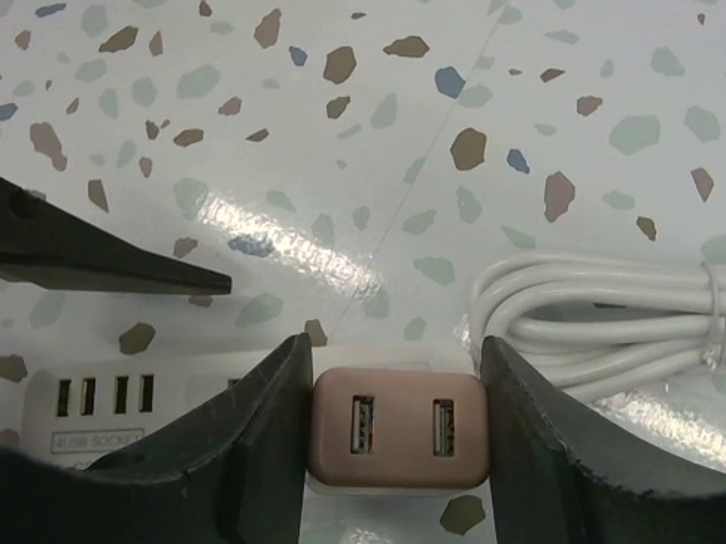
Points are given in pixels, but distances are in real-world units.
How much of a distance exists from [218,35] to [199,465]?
0.25 m

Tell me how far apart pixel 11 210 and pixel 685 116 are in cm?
23.4

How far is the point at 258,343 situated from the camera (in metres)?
0.23

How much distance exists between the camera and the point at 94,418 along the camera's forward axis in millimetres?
206

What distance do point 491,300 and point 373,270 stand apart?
0.174ft

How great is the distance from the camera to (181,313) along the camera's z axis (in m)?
0.24

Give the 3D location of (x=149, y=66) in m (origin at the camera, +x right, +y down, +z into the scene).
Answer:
(-0.099, -0.096, 0.281)

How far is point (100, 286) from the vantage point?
8.01 inches

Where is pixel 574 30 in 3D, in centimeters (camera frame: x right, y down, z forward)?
(9.0, -10.3, 24.4)

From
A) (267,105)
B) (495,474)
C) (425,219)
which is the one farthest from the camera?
(267,105)

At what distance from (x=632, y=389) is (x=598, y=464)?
14.9cm

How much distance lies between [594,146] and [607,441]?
0.579 feet

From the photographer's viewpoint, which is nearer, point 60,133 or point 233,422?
point 233,422

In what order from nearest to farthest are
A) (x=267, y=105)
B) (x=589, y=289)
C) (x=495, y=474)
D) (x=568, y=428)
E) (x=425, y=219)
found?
(x=568, y=428) < (x=495, y=474) < (x=589, y=289) < (x=425, y=219) < (x=267, y=105)

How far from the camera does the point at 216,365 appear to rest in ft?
0.67

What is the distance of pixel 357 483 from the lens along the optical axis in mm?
121

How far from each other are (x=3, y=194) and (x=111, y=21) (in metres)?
0.17

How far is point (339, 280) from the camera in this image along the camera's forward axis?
235 millimetres

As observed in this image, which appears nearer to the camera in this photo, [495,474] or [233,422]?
[233,422]

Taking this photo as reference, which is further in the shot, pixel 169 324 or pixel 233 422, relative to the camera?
pixel 169 324

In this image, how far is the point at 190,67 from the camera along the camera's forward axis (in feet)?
0.91

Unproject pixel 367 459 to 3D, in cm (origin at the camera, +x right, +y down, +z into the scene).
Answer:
(0.1, 3.9, 12.1)

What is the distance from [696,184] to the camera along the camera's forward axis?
0.22m
